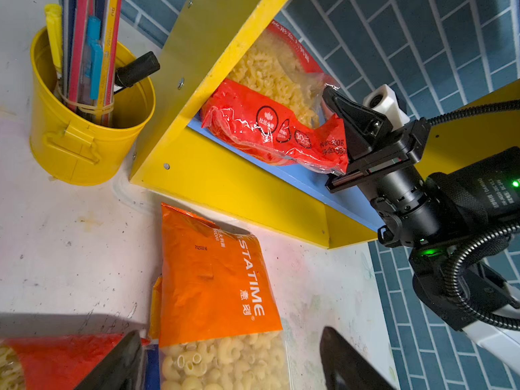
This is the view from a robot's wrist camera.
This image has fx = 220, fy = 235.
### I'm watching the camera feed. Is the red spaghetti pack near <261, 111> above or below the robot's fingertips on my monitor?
above

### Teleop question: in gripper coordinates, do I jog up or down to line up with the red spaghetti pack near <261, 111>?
up

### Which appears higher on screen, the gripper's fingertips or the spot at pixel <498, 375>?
the gripper's fingertips

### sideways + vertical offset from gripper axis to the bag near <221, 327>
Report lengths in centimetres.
left by 0.6 cm, then down by 12.4 cm

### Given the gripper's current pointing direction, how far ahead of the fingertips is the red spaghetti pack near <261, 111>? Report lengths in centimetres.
14.2 cm

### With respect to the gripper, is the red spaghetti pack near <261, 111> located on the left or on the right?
right

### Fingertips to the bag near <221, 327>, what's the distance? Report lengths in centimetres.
15.8 cm

